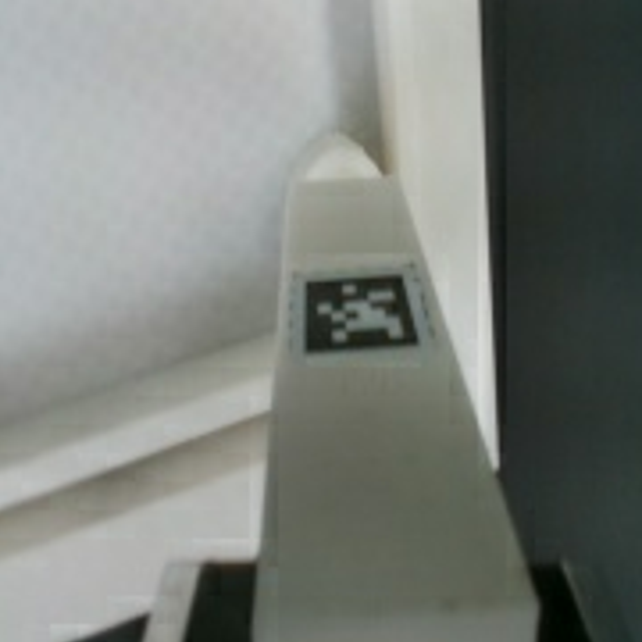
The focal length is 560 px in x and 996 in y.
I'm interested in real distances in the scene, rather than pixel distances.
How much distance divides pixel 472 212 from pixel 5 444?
15.7cm

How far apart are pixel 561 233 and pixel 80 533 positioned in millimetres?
177

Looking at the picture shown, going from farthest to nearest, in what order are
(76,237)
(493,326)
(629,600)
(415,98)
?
(629,600)
(493,326)
(76,237)
(415,98)

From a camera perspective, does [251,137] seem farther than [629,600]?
No

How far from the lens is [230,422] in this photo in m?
0.176

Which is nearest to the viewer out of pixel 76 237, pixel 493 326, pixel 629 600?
pixel 76 237

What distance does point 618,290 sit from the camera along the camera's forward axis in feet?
0.700

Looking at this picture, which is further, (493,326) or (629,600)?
(629,600)

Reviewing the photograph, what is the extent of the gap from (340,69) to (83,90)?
0.273ft

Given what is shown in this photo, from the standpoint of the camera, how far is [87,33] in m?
0.181

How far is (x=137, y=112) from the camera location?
186 millimetres

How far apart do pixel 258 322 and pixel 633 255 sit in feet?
0.467

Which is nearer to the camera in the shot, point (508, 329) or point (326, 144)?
point (326, 144)

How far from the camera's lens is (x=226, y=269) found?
0.197 metres

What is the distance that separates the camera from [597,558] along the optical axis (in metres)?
0.231

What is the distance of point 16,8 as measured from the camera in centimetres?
17.8

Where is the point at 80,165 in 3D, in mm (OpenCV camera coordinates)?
(-78, -29, 187)

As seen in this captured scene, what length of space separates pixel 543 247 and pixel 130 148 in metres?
0.148

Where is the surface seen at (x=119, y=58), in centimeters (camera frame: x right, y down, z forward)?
(-6.5, -4.7, 18.3)

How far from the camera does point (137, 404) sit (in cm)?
18.4

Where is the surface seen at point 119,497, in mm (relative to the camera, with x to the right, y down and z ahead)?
(-63, 31, 181)

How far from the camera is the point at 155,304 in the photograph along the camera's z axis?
19.6 centimetres
